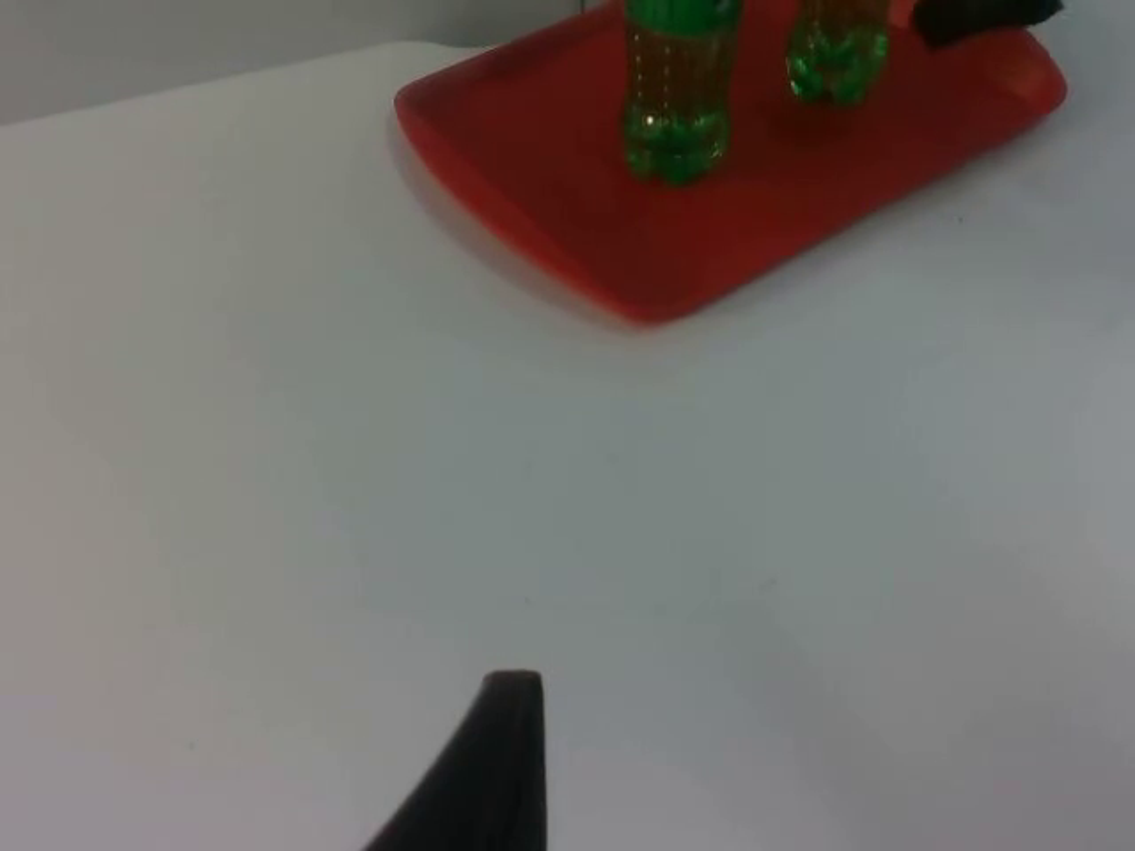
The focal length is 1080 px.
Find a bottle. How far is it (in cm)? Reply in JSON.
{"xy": [680, 39], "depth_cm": 56.2}
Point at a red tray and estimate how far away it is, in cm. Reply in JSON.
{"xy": [515, 124], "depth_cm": 67.2}
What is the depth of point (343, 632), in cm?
44.9
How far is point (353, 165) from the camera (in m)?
0.653
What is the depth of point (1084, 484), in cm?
49.7
